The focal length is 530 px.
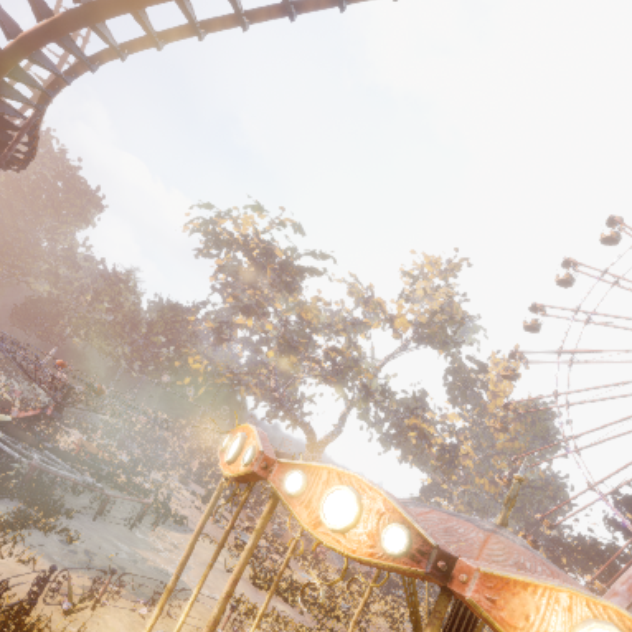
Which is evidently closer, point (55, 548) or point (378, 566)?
point (378, 566)

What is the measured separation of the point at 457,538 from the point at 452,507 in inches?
2956

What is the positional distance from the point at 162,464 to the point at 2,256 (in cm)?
4421

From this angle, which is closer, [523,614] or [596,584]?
[523,614]

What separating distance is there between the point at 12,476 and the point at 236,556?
11.7 m

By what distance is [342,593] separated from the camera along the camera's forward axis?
3110cm

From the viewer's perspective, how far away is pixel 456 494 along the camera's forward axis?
75503 mm

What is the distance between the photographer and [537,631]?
12.5 feet

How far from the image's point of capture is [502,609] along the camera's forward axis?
3.86 meters

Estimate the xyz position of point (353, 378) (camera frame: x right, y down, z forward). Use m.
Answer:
(3.80, 6.87, 57.81)

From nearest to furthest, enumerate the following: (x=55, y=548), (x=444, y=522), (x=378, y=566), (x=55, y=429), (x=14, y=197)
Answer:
(x=378, y=566) → (x=444, y=522) → (x=55, y=548) → (x=55, y=429) → (x=14, y=197)

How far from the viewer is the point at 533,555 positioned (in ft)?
21.5

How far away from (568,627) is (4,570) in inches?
475

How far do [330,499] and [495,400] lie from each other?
71838mm

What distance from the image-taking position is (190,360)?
5820 cm

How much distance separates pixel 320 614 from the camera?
70.4 ft

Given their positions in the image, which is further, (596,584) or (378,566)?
(596,584)

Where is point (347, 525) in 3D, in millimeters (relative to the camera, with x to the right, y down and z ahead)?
(241, 1772, 4464)

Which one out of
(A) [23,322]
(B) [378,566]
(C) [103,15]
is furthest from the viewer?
(A) [23,322]

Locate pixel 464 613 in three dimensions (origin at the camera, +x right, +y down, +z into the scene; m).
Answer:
(1.94, 3.97, 7.18)

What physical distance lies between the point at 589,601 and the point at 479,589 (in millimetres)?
732

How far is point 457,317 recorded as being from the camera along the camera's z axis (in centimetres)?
6478

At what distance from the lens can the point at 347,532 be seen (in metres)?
4.50
